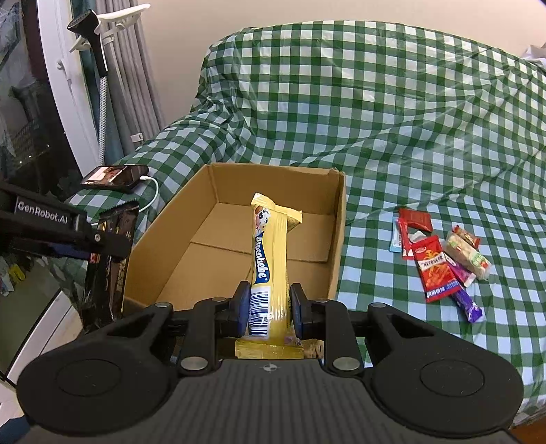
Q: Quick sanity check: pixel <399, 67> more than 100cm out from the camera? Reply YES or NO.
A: NO
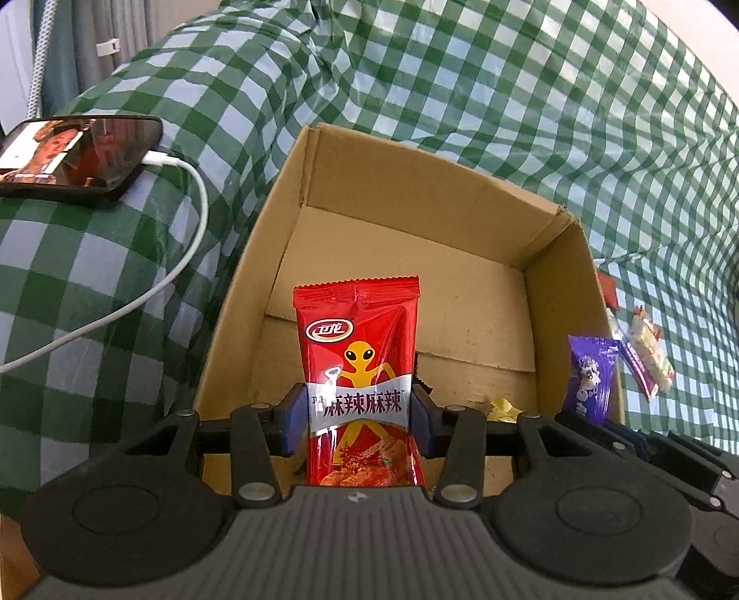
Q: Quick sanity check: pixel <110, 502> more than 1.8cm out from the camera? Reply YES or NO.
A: YES
